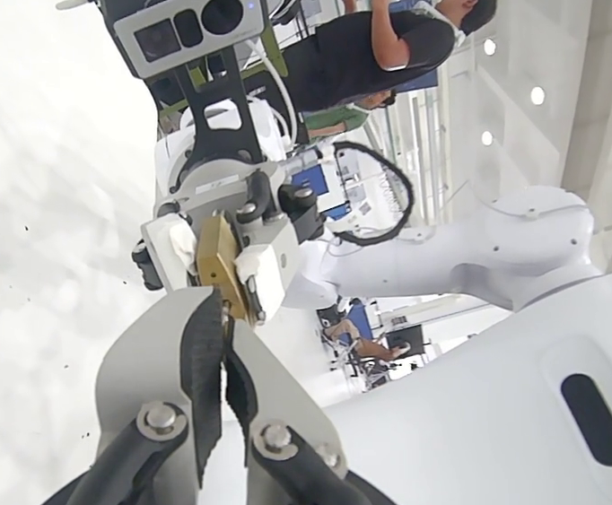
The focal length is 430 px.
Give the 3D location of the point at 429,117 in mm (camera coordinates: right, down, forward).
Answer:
(1536, -1678, 6070)

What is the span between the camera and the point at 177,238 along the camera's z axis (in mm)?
136

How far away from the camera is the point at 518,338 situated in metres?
0.400

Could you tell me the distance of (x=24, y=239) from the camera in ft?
0.925

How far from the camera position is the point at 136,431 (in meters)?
0.072

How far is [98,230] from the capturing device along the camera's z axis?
383mm

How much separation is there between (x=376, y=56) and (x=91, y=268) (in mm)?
1807

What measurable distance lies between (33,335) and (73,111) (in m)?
0.252

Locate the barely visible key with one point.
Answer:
(226,318)

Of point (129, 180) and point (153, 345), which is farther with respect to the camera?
point (129, 180)

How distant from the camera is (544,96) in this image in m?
5.413

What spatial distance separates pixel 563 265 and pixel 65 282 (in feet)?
1.623

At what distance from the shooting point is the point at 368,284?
601 millimetres

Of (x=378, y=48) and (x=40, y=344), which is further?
(x=378, y=48)

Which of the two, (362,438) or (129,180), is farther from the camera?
(129,180)

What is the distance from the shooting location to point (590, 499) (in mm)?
296

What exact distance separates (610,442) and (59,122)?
51.1cm

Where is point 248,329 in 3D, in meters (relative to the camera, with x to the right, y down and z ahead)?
(-0.016, 0.021, 0.119)
